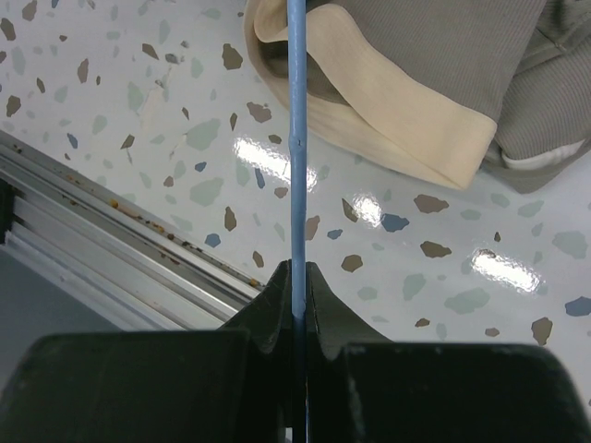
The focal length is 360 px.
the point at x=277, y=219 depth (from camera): 11 inches
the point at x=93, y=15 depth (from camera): 11 inches
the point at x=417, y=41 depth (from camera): 8 inches
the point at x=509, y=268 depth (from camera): 9 inches
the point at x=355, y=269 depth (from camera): 10 inches
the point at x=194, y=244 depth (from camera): 12 inches
